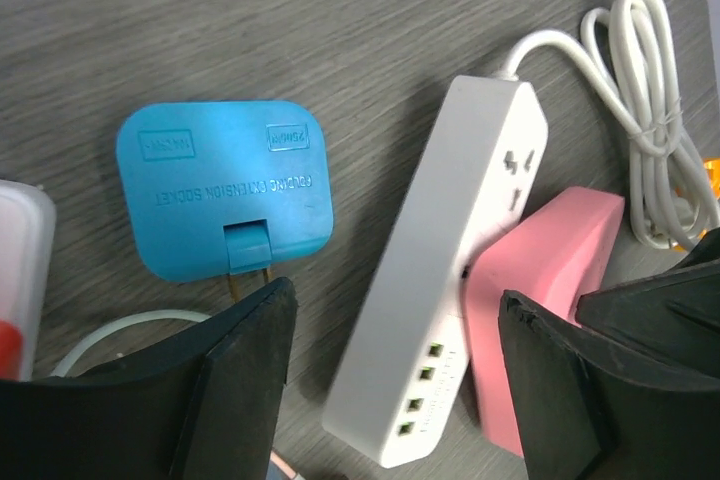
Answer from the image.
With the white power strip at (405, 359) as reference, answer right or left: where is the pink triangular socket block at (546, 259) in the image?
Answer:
right
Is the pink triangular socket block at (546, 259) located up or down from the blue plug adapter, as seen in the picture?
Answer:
down
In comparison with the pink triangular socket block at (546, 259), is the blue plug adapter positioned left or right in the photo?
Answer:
left
